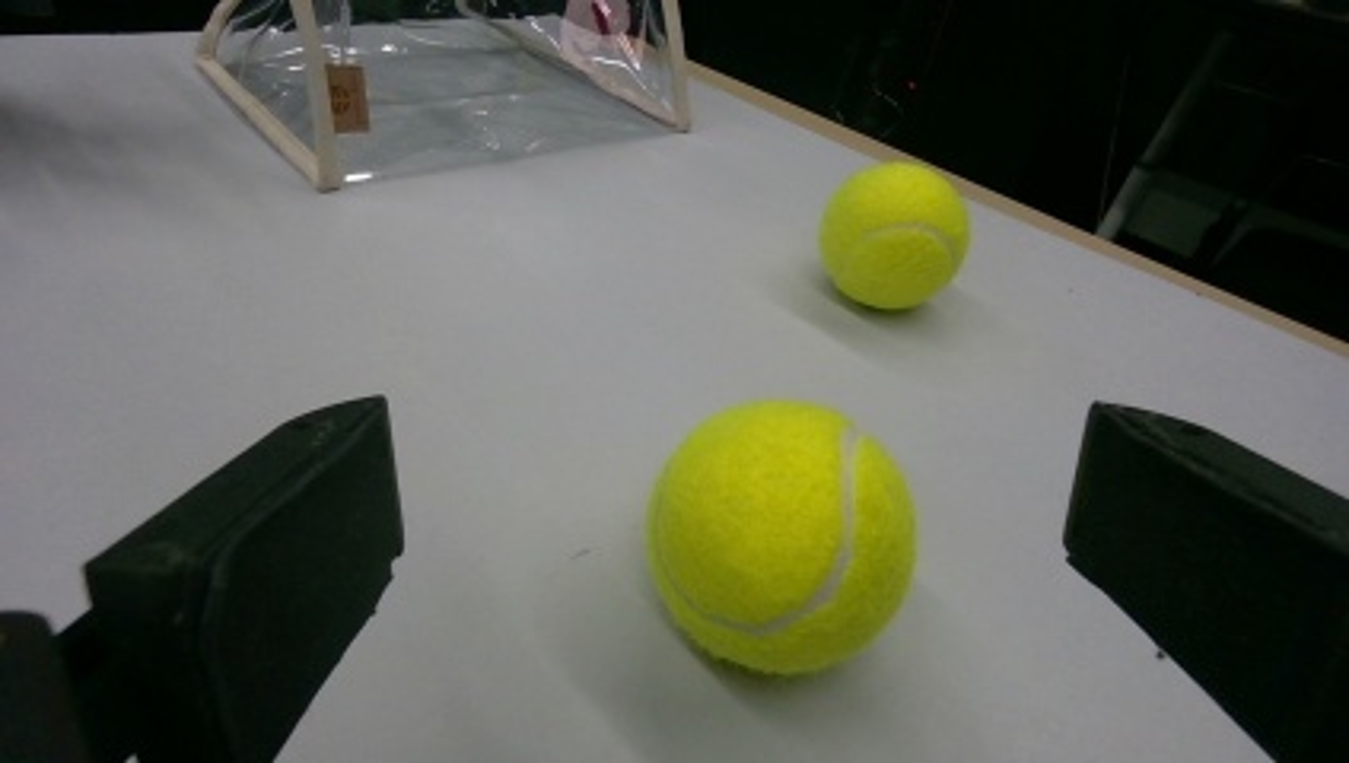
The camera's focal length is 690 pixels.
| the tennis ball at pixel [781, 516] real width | 62 millimetres |
